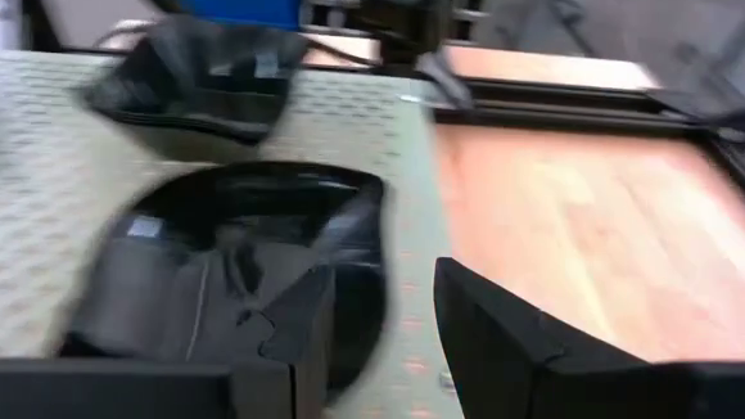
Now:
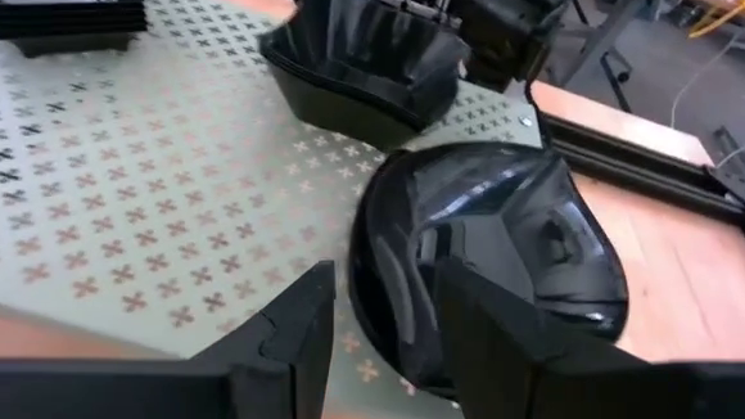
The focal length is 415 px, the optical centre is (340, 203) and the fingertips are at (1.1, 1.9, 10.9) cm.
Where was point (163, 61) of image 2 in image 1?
[8, 135]
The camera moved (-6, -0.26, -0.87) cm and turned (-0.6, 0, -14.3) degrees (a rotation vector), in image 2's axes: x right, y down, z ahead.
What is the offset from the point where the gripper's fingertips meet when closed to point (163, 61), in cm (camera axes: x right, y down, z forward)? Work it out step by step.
Same point in image 1: (8, 135)
Lens distortion: small
Without the rotation = (8, 135) rotated by (0.6, 0, 14.3) degrees = (35, 50)
Disparity in x = 35 - 163 = -128 px
Pixels from centre = 35 - 340 = -305 px
Depth = (focal length * move right - pixels from centre * move ahead) / disparity = (415 * (-6) - (-305) * (-0.87)) / (-128) = (-2490 - 265.35) / (-128) = -2755.35 / (-128) = 21.5 cm
Right of the camera = (x - centre x) * depth / focal length = (163 - 340) * 21.5 / 415 = -9.2 cm
Down from the camera = (y - centre y) * depth / focal length = (61 - 203) * 21.5 / 415 = -7.4 cm
From the fingertips = (right, down, depth) - fingertips = (-9.2, -7.4, 21.5) - (1.1, 1.9, 10.9) = (-10.3, -9.3, 10.6) cm
Between the fingers? no
